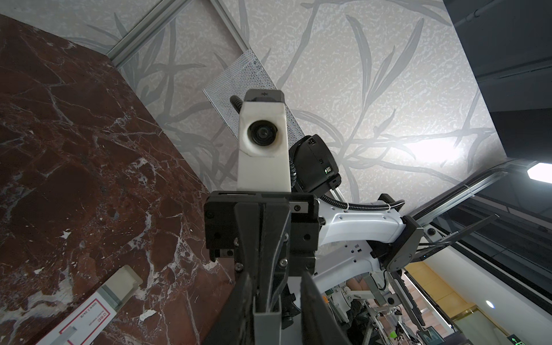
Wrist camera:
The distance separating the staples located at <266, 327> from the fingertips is 17 mm.
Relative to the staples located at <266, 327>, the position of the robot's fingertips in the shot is higher.
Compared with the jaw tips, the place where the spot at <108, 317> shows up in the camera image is lower.
